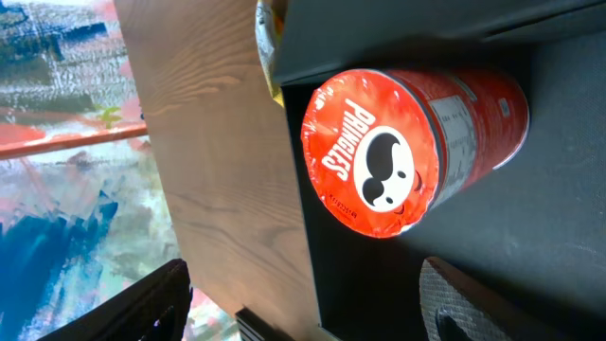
Prompt: The red can — how long is it?
Response: 0.11 m.

Prompt: How broad is the red can?
Response: 0.06 m.

